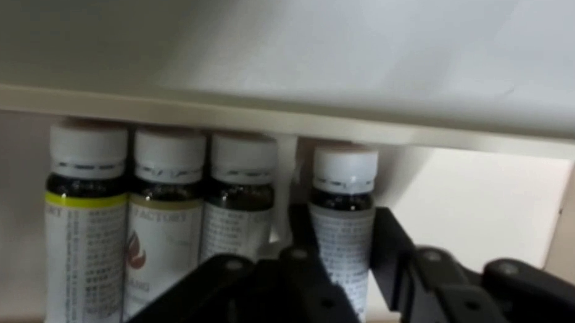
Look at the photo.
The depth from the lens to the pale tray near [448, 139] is 158 millimetres.
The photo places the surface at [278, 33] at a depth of 155 millimetres.
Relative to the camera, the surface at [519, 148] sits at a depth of 167 millimetres.
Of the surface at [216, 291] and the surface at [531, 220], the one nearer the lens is the surface at [216, 291].
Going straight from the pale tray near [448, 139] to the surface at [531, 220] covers 80 millimetres.
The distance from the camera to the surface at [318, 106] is 165 millimetres.
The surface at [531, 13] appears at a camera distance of 185 millimetres.
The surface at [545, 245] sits 212 millimetres from the camera.
